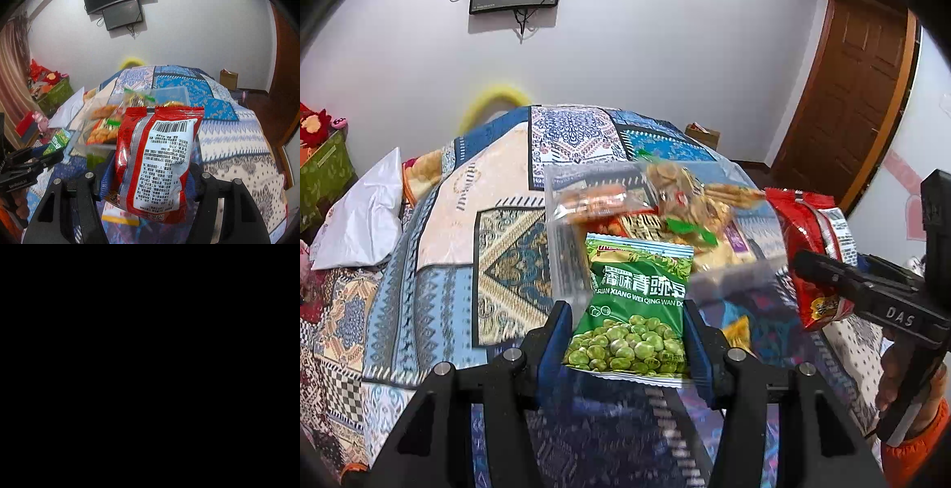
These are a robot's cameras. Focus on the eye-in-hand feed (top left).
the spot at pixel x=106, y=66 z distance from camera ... 1.242 meters
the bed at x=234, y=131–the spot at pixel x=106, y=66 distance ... 1.445 meters
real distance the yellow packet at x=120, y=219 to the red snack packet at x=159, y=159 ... 0.155 meters
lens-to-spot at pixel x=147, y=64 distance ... 1.212 meters
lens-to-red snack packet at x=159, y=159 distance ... 0.082 meters
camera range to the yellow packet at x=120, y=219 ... 0.141 meters
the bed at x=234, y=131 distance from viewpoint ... 0.226 meters
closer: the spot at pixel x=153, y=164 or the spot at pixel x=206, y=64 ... The spot at pixel x=153, y=164
